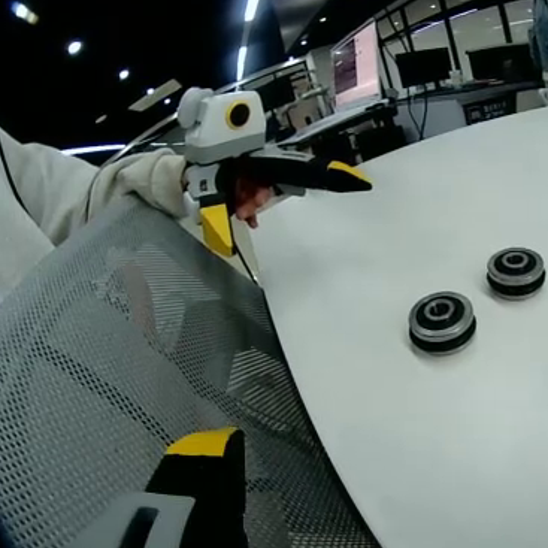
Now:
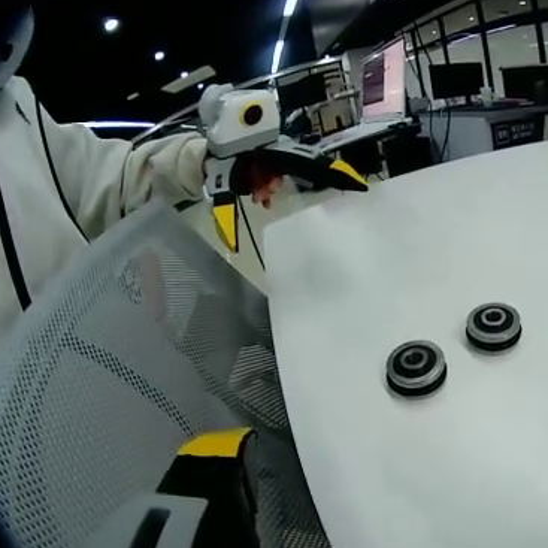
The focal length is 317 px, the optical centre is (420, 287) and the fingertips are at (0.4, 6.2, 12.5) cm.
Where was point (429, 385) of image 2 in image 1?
[457, 337]
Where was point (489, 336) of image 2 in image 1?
[513, 279]
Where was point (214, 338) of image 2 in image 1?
[209, 346]
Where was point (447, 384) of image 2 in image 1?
[477, 335]
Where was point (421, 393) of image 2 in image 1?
[449, 347]
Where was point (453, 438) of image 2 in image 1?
[484, 395]
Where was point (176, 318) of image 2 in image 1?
[167, 331]
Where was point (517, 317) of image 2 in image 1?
[539, 259]
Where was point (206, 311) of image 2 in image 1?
[199, 319]
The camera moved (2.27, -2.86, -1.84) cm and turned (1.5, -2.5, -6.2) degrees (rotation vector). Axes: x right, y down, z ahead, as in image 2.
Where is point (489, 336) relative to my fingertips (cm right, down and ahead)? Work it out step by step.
In image 1: (513, 279)
Lens distortion: small
Without the rotation = (513, 279) rotated by (-1.5, 2.5, 6.2) degrees = (528, 298)
Parallax in x = 528 - 489 = 39 px
Pixels from centre = 528 - 420 = 108 px
Depth = (focal length × move right - pixels from centre × move ahead) / parallax = (317 × 2.27 - 108 × (-1.84)) / 39 = (719.59 - (-198.72)) / 39 = 918.31 / 39 = 23.5 cm
Right of the camera = (x - centre x) × depth / focal length = (489 - 420) × 23.5 / 317 = 5.1 cm
Down from the camera = (y - centre y) × depth / focal length = (336 - 287) × 23.5 / 317 = 3.6 cm
Offset = (right, down, depth) - fingertips = (5.1, 3.6, 23.5) - (0.4, 6.2, 12.5) = (4.7, -2.6, 11.0) cm
Between the fingers? no
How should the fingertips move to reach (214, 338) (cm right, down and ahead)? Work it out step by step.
In image 1: (209, 346)
Lens distortion: too large to triangulate
Depth ≈ 25.9 cm
Right of the camera ≈ -20.1 cm
Down from the camera ≈ 4.9 cm
Offset = (right, down, depth) - fingertips = (-20.1, 4.9, 25.9) - (0.4, 6.2, 12.5) = (-20.5, -1.3, 13.4) cm
Between the fingers? no
